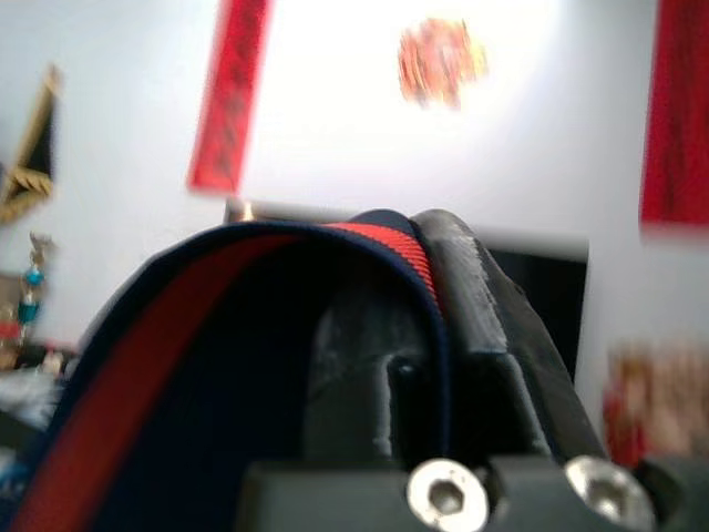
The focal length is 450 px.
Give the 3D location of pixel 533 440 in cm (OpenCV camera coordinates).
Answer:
(3.0, 3.0, 7.3)

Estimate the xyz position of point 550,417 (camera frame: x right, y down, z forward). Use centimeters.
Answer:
(3.4, 2.7, 7.6)

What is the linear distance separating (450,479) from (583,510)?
0.018 metres

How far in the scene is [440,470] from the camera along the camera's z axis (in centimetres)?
6.3

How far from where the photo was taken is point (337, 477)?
0.061 metres

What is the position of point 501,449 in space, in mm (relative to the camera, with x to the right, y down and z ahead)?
(26, 34, 79)

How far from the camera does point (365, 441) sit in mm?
73

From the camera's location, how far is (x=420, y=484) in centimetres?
6.1

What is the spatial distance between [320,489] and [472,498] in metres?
0.021

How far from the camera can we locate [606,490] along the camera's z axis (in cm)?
6.2

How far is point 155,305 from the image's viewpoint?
83 mm

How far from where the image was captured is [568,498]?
0.200ft

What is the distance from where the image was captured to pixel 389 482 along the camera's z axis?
6.1 cm

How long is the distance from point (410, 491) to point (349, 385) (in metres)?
0.026

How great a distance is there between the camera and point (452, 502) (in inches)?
2.40
